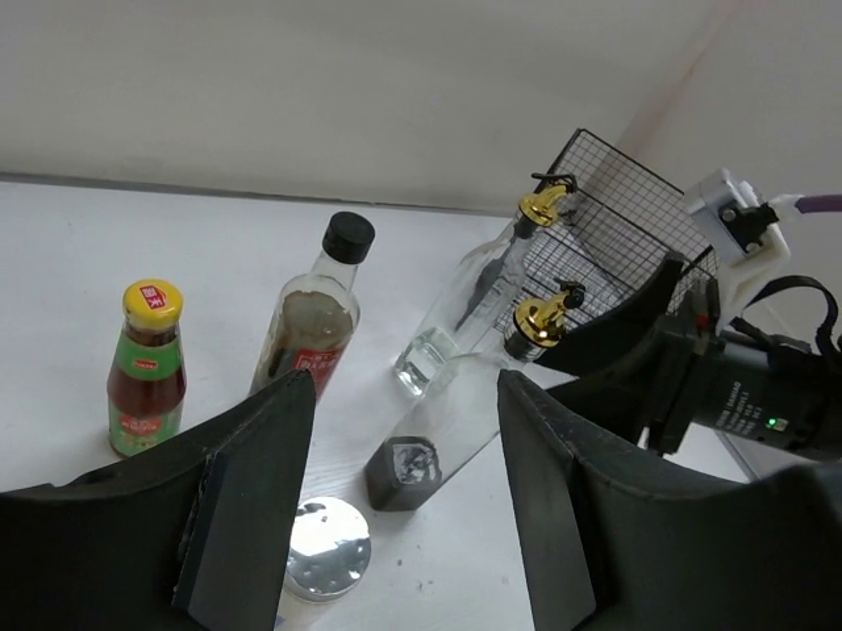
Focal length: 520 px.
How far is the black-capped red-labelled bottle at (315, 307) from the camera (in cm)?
38.4
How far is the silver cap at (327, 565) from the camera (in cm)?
28.5
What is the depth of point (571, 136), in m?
0.885
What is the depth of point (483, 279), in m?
0.467
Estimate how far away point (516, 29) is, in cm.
68.0
